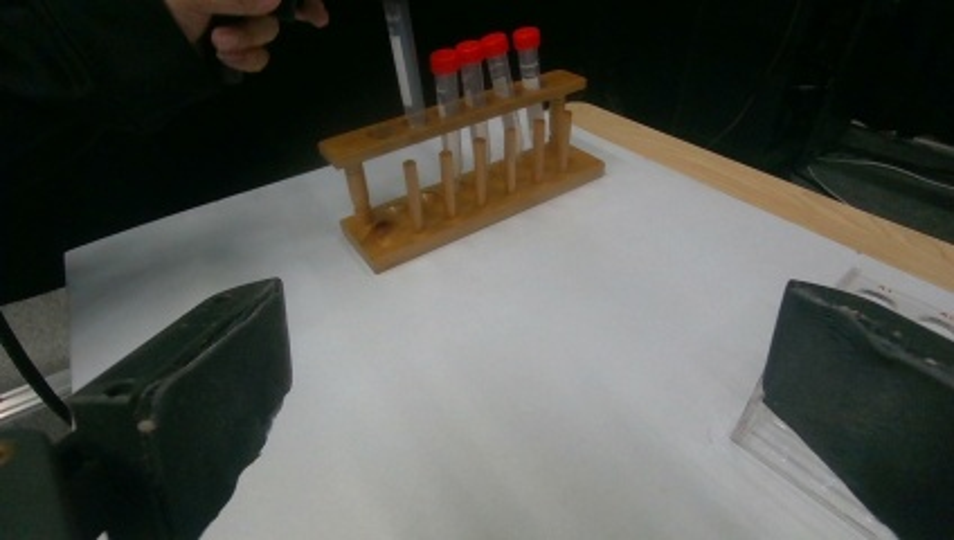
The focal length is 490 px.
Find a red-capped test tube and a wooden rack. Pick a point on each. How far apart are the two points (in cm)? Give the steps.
Red-capped test tube: at (496, 41), depth ≈ 37.8 cm
Wooden rack: at (394, 230), depth ≈ 39.0 cm
Gap in the image plane ≈ 16.6 cm
Depth gap = 39.0 − 37.8 = 1.2 cm
Total distance = √(gap in the image plane² + depth gap²) = √(16.6² + 1.2²) = 16.6 cm
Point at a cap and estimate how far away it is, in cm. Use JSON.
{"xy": [525, 34], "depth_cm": 38.9}
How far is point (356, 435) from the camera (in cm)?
26.6
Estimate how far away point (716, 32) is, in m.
1.309
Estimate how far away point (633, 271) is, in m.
0.359
